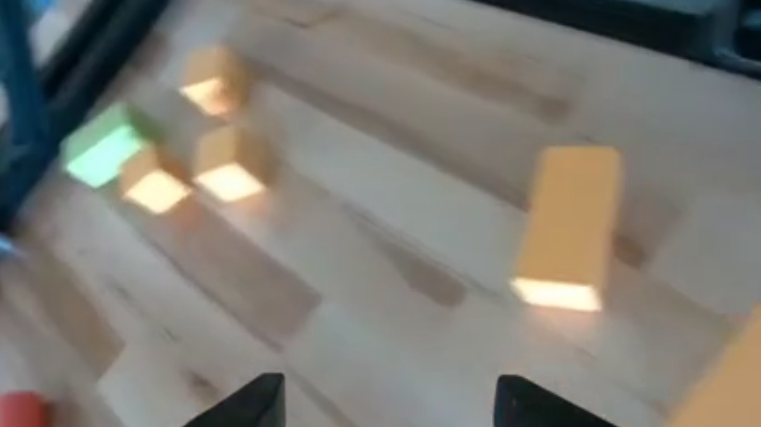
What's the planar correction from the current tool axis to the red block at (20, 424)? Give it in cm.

21.3 centimeters left, then 13.9 centimeters down

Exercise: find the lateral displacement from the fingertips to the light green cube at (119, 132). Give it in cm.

17.2 centimeters left

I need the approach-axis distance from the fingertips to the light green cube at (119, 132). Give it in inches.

13.1 inches

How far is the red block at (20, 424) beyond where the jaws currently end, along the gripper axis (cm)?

21.5 centimeters

